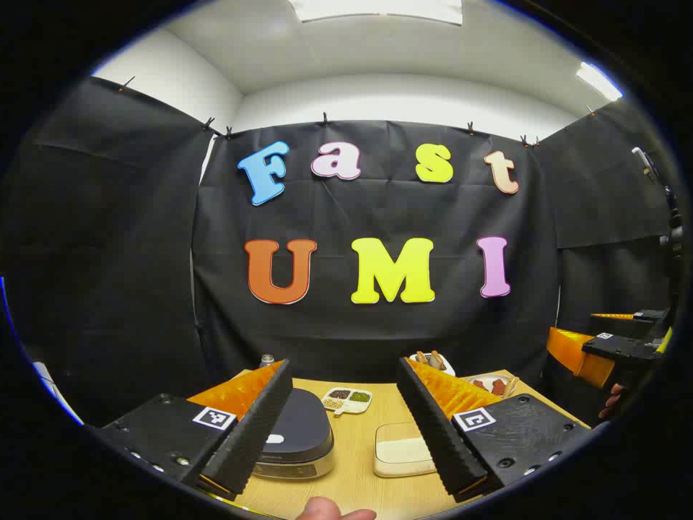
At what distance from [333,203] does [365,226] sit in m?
0.168

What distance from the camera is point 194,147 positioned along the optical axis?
770 mm

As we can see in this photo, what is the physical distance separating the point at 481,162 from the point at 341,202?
0.690 m

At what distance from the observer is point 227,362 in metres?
0.834

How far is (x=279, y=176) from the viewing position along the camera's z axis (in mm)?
920

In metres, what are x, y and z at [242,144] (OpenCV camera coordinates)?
(-0.523, -0.655, 0.928)

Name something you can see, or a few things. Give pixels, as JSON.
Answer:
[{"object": "table", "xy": [356, 461]}]

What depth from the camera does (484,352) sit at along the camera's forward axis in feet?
2.553

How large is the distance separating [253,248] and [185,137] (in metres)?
0.691

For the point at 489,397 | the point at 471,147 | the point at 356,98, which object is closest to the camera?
the point at 489,397

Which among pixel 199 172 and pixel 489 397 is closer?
pixel 489 397

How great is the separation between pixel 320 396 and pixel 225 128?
149.0 centimetres

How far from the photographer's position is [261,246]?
35.43 inches

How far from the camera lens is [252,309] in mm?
865

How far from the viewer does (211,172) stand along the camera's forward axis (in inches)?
34.94

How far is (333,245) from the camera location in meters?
0.900

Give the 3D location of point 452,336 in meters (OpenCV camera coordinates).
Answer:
(0.431, 0.351, 0.819)

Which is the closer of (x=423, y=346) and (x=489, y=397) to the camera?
(x=489, y=397)
